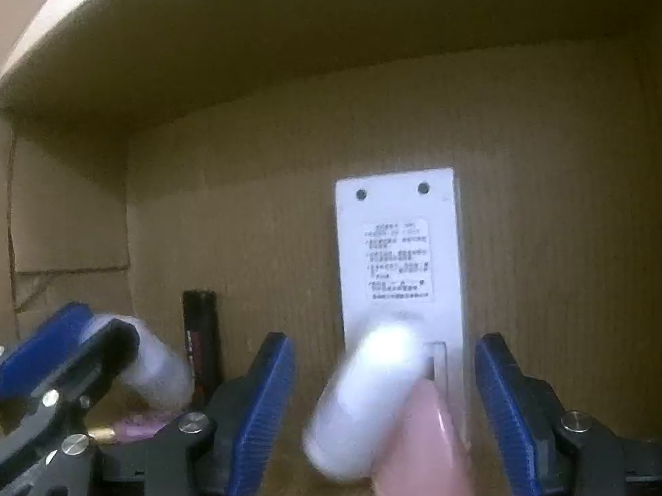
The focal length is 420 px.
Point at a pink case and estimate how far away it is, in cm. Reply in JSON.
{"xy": [422, 480], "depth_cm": 11.8}
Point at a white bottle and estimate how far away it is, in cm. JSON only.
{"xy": [358, 408], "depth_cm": 12.6}
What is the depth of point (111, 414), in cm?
17.6
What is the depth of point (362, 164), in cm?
16.9
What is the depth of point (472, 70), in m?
0.155
